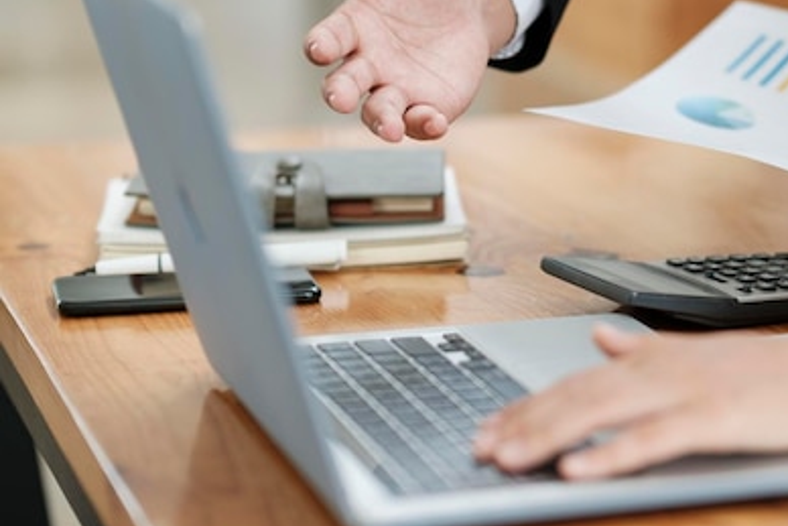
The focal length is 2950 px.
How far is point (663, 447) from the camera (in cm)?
106.9
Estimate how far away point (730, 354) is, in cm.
110.3
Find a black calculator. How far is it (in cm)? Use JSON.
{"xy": [703, 285], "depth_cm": 138.2}
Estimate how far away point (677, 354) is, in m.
1.103
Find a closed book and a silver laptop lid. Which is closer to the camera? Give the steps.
Closed book: pixel (348, 236), depth ≈ 149.5 cm
Silver laptop lid: pixel (202, 204), depth ≈ 110.3 cm
Depths: 110.3 < 149.5
Closer to the camera: silver laptop lid
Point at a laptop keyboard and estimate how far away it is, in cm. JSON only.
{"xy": [415, 407], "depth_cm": 116.3}
